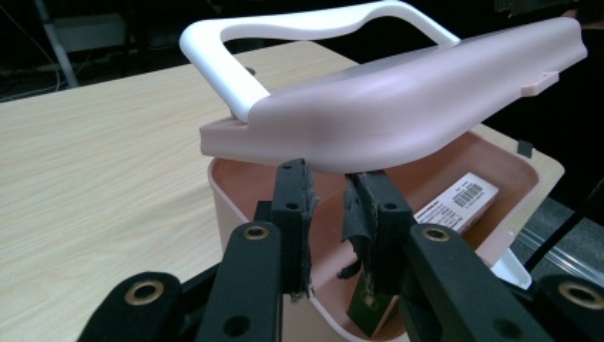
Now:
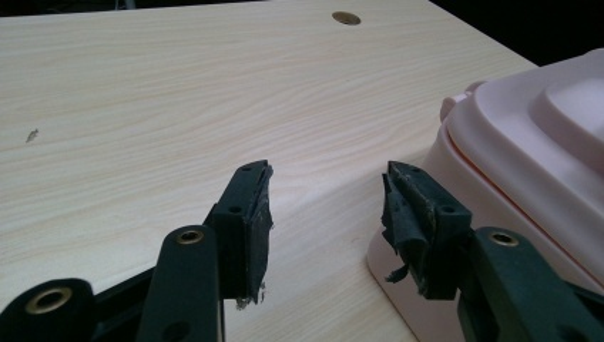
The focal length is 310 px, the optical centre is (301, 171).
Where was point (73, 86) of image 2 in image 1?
out of view
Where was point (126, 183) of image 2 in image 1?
[23, 244]
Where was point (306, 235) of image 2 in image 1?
[181, 260]
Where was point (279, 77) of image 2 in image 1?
[174, 133]
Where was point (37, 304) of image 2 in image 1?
on the gripper
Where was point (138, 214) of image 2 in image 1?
[33, 268]
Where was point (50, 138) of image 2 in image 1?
out of view
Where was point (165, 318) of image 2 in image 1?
on the gripper
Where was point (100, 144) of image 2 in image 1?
[2, 216]
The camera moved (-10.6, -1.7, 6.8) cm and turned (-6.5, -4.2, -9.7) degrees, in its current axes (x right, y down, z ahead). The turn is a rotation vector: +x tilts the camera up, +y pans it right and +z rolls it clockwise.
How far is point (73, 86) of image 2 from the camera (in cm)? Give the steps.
Same point in image 1: out of view, so can't triangulate
Depth by eye ≈ 30.3 cm
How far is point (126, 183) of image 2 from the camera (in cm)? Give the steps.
Same point in image 1: (23, 244)
Lens distortion: small
With the camera's turn undone = (23, 244) rotated by (6.5, 4.2, 9.7) degrees = (60, 162)
Parallax in x = 60 - 126 = -66 px
Pixels from centre = 60 - 301 = -241 px
Depth = (focal length × move right - pixels from centre × move ahead) / parallax = (310 × (-10.6) - (-241) × 6.8) / (-66) = (-3286 - (-1638.8)) / (-66) = -1647.2 / (-66) = 25.0 cm
